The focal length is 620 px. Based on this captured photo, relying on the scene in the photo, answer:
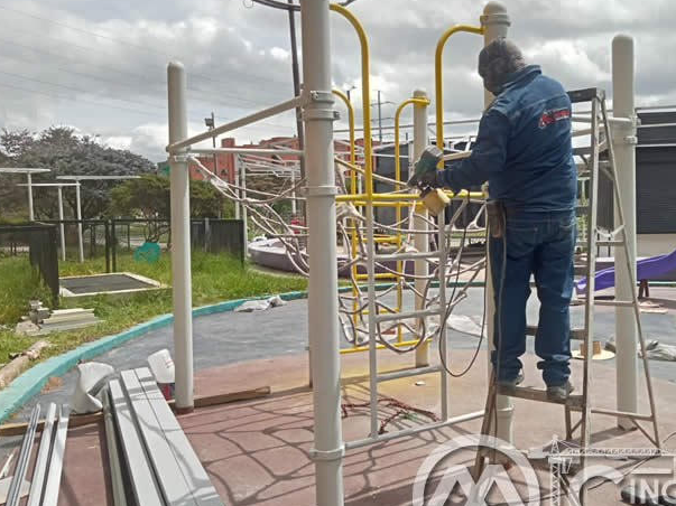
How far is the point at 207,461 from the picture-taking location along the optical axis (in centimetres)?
379

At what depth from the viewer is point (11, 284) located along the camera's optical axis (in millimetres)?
9405

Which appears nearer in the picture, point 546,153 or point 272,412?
point 546,153

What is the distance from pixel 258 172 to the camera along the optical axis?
69.1ft

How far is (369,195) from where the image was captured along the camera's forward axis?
11.2ft

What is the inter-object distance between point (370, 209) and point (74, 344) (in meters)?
5.36

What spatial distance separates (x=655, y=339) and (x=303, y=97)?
5.79 m

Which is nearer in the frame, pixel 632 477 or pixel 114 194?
pixel 632 477

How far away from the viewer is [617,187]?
3445mm

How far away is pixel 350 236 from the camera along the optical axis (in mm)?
5841

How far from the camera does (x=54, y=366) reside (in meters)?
6.23

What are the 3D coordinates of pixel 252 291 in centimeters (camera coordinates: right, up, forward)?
(-155, -71, 1153)

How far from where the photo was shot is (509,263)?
3106 mm

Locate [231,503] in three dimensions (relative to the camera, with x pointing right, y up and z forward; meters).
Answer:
(-0.54, -1.27, 3.21)

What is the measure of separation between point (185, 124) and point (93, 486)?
2446 mm

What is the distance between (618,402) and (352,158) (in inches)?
110

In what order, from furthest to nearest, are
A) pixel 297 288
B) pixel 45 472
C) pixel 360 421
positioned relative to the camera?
pixel 297 288
pixel 360 421
pixel 45 472

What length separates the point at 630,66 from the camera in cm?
377

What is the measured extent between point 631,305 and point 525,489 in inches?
49.2

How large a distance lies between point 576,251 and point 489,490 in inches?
58.8

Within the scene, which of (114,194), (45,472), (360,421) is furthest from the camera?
(114,194)

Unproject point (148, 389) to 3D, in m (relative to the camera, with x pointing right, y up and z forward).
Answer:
(-1.36, -0.98, 4.60)

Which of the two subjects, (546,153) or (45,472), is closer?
(546,153)
